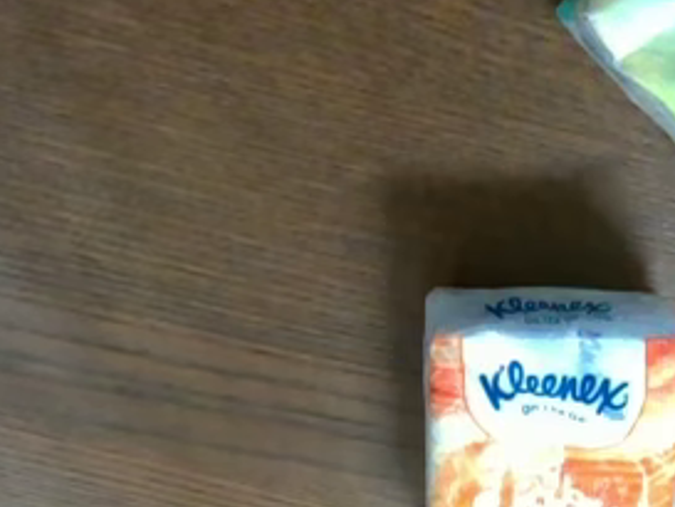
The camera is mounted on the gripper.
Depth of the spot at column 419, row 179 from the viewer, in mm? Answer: Depth: 173 mm.
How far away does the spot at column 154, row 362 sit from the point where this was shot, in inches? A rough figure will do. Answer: Close to 8 in.
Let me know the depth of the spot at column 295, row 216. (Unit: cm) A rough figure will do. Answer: Roughly 18 cm from the viewpoint.
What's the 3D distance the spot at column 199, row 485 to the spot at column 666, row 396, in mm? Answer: Close to 116 mm.
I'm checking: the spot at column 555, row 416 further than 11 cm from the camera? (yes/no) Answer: Yes
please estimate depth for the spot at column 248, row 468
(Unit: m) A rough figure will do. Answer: 0.20 m, roughly.
